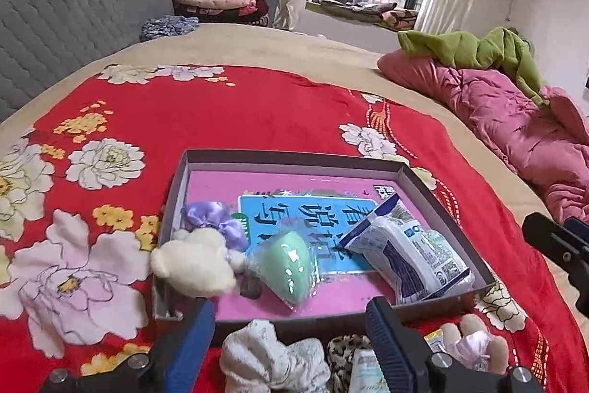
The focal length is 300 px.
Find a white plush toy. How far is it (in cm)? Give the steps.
Location: (195, 261)
Endpoints: (170, 240), (234, 288)
Apparent size = √((234 - 170)² + (288 - 240)²) = 80 px
Actual size ≈ 5.6 cm
Depth = focal length · actual size / apparent size = 300 · 5.6 / 80 = 21.0 cm
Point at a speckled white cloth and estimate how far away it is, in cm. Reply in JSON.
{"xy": [256, 364], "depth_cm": 15.8}
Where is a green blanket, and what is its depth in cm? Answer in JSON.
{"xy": [504, 51], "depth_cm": 77.2}
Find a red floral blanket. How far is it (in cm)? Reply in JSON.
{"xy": [70, 241], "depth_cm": 22.3}
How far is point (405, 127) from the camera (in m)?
0.577
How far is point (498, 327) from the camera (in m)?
0.240
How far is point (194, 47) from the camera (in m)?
0.824
